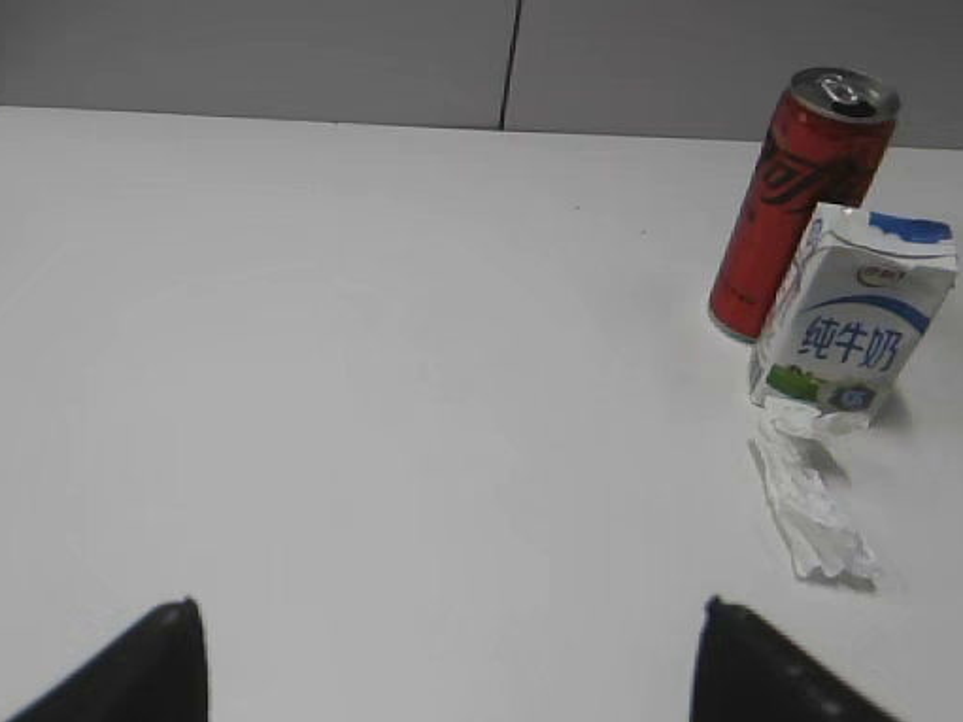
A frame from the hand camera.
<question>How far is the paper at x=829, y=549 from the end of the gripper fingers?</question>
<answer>0.351 m</answer>
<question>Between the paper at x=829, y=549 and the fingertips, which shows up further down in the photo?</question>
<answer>the fingertips</answer>
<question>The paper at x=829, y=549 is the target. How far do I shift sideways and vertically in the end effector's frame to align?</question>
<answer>0.177 m right, then 0.132 m down</answer>
